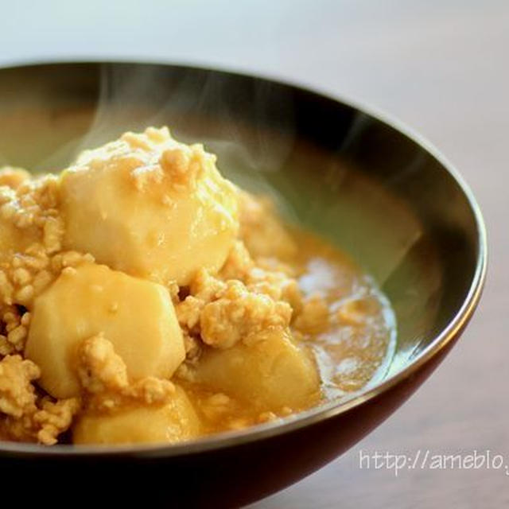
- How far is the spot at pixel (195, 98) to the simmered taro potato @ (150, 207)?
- About 11.1 cm.
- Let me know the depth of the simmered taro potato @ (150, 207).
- Looks like 37.1 cm.
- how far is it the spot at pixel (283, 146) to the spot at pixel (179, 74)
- I'd say 4.1 cm.
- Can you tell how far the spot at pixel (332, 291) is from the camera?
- The camera is 42.8 cm from the spot at pixel (332, 291).
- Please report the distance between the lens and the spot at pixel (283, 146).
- The camera is 46.9 cm from the spot at pixel (283, 146).
